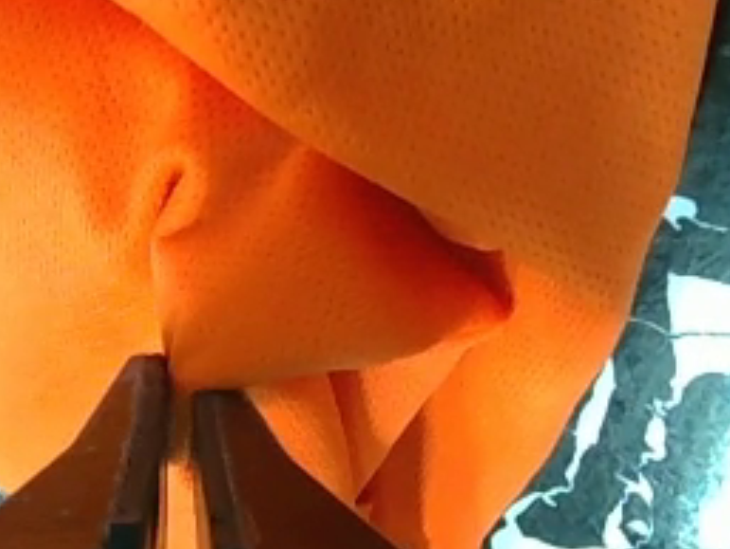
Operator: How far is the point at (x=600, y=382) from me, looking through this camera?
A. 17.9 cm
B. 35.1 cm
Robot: A
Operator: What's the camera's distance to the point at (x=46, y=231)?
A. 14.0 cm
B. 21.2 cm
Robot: A
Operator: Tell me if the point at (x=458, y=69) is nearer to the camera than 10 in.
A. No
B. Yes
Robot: B
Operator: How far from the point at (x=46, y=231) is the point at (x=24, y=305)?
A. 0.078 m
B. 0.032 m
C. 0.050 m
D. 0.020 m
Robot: D
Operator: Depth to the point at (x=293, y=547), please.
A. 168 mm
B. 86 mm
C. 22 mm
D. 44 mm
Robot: B
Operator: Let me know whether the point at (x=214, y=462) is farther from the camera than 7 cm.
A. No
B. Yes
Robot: B
